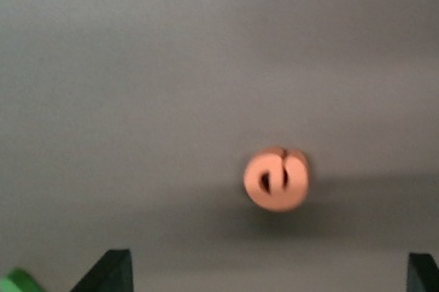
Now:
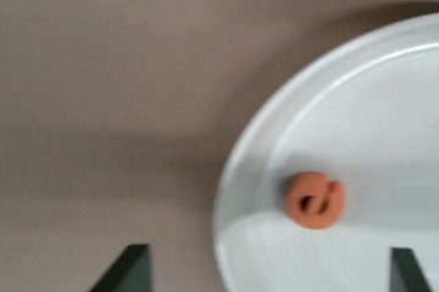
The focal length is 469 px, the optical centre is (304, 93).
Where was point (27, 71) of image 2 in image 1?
[410, 236]
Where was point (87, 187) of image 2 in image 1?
out of view
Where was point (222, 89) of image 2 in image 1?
out of view
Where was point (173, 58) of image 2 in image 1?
out of view
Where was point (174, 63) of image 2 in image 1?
out of view
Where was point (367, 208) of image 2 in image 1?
out of view
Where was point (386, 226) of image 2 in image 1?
out of view
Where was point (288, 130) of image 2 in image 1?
out of view
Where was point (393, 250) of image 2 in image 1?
on the gripper
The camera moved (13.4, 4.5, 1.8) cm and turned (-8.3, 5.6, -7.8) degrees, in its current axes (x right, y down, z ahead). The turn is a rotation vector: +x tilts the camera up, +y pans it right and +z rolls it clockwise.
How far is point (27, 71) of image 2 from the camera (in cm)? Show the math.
Match in image 1: (410, 236)
Lens distortion: small
Corrected for the turn = (410, 236) rotated by (8.3, -5.6, 7.8) degrees = (345, 172)
Parallax in x = 345 − 27 = 318 px
Pixels from centre = 345 − 304 = 41 px
Depth = (focal length × move right − pixels from centre × move ahead) ÷ parallax = (469 × 13.4 − 41 × 1.8) ÷ 318 = (6284.6 − 73.8) ÷ 318 = 6210.8 ÷ 318 = 19.5 cm
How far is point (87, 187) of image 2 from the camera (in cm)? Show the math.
Match in image 1: out of view, so can't triangulate
Estimated depth ≈ 21.6 cm
